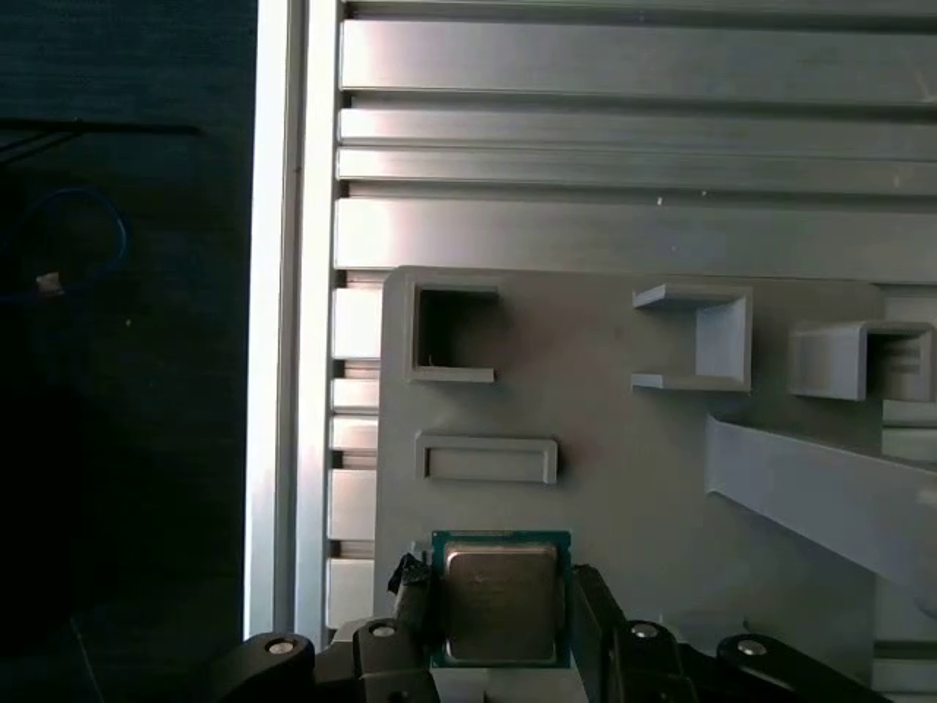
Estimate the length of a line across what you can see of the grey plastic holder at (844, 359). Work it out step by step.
True size ≈ 2.9 cm
Edges: (861, 400), (863, 321)
Size in pixels = sqrt((863 - 861)^2 + (400 - 321)^2) = 79 px
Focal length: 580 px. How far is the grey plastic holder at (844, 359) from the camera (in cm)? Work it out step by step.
Depth = focal length * true size / size in pixels = 580 * 2.9 / 79 = 21.3 cm
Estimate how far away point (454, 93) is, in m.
0.256
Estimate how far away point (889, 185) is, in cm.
25.5
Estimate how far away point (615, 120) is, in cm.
25.6
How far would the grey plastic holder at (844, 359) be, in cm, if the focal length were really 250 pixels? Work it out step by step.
Depth = focal length * true size / size in pixels = 250 * 2.9 / 79 = 9.2 cm
